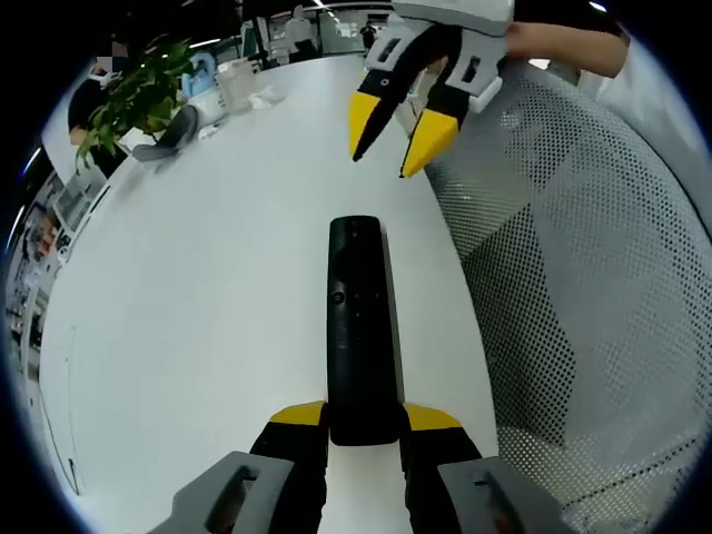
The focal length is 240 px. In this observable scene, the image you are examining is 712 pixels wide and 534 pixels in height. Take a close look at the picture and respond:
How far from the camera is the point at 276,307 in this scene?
157mm

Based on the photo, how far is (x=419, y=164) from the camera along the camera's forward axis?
0.407 feet

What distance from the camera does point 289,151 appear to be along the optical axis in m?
0.250

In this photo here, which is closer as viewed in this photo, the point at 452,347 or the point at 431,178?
the point at 452,347

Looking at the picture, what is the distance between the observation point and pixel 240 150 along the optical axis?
268 millimetres

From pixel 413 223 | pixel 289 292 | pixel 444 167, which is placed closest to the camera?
pixel 289 292

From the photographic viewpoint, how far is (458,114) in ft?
0.337

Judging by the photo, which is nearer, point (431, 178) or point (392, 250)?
point (392, 250)

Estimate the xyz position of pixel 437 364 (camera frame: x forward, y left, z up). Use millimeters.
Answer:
(137, -43, -48)

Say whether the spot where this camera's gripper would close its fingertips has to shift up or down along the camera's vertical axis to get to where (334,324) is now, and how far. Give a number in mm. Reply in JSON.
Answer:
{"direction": "up", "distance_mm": 30}

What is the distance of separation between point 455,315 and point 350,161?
7.55 inches

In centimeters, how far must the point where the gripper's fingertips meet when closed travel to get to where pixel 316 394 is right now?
3.4

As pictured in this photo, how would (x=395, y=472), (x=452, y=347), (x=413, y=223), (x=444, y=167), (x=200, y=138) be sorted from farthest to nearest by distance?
(x=200, y=138)
(x=444, y=167)
(x=413, y=223)
(x=452, y=347)
(x=395, y=472)

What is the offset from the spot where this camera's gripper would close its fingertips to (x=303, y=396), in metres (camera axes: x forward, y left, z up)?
(0.006, 0.038, -0.017)

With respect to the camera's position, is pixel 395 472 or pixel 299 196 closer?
pixel 395 472

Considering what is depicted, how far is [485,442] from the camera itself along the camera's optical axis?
111mm

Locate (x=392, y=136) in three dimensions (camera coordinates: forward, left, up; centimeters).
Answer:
(25.8, -3.0, 19.4)

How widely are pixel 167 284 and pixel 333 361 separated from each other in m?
0.190

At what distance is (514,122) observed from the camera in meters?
0.134

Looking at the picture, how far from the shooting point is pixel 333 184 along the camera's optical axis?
0.214 metres

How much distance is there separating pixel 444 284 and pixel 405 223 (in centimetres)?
6.2

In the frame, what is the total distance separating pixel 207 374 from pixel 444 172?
27.4cm

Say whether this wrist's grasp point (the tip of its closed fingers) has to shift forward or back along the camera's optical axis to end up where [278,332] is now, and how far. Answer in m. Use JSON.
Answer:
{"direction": "forward", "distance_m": 0.025}

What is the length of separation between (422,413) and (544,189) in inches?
6.64

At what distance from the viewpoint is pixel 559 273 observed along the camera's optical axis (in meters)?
0.122

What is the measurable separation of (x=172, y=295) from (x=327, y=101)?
1.347 feet

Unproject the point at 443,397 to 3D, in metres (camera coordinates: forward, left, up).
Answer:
(0.127, -0.045, -0.068)
